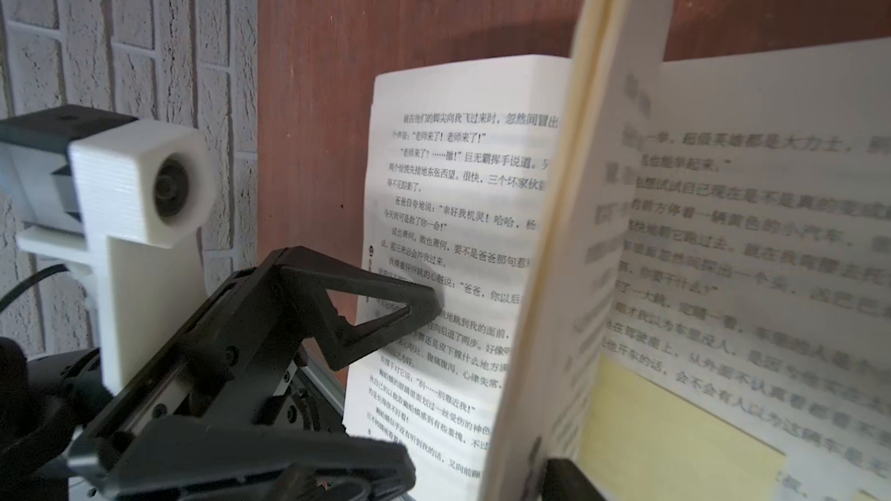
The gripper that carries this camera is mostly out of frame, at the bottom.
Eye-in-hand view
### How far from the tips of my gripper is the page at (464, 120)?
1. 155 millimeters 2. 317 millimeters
1. 155 millimeters

